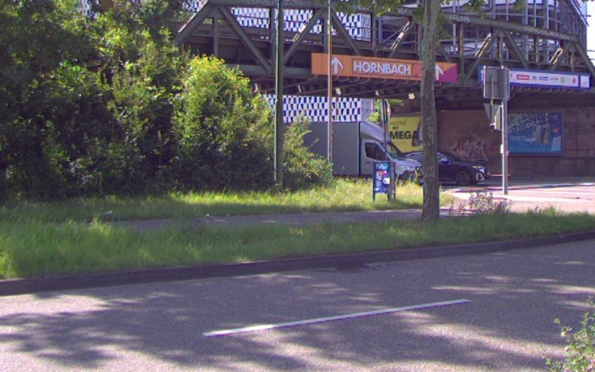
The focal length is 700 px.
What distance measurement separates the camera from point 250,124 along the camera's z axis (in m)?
24.1

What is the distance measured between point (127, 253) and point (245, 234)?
10.8 ft

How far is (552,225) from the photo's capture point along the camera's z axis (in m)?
13.1

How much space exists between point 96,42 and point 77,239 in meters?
15.4

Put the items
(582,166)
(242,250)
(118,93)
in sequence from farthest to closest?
(582,166) > (118,93) > (242,250)

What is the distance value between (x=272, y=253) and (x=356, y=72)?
2638cm

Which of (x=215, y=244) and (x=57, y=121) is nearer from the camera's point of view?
(x=215, y=244)

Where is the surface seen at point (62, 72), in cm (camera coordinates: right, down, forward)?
(-758, -353, 2246)

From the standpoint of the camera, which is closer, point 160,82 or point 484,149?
point 160,82

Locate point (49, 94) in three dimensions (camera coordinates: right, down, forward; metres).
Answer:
(-7.12, -2.54, 20.04)

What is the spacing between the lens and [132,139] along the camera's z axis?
845 inches

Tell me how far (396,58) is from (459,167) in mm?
6699

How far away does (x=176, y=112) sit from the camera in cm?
2282

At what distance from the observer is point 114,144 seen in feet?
68.1

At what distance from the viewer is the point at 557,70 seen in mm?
41287

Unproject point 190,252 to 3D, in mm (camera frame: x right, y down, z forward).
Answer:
(-1500, 886, 9892)

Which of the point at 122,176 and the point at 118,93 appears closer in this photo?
the point at 122,176

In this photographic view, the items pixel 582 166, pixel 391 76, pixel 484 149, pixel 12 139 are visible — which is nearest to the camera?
pixel 12 139

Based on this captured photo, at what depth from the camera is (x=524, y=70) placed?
40126 mm

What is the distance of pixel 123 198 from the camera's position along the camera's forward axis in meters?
19.7

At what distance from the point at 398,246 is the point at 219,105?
664 inches

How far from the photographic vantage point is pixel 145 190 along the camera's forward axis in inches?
818

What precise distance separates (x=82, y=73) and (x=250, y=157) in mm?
5867
